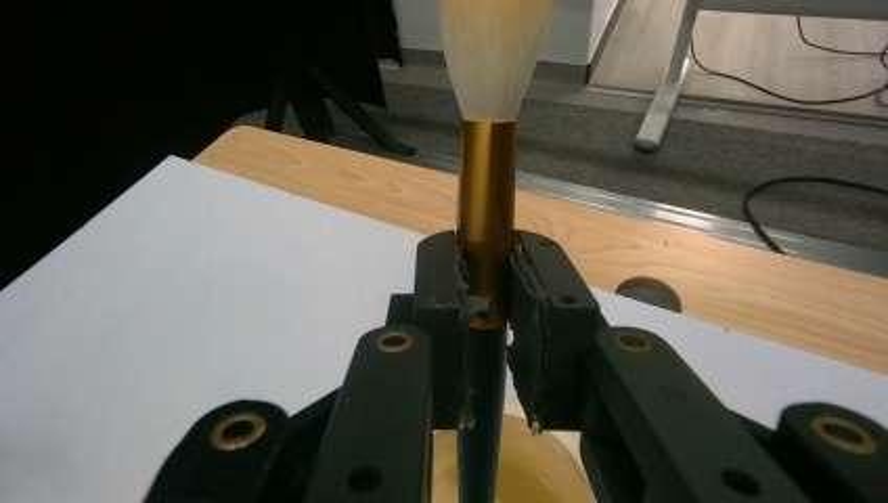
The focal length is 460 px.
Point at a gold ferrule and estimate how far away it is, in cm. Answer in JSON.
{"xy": [484, 219], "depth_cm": 9.1}
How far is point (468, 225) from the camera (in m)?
0.09
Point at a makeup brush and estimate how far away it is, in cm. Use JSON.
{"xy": [495, 30], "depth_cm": 8.1}
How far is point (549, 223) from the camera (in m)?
0.42
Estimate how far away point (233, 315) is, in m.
0.38
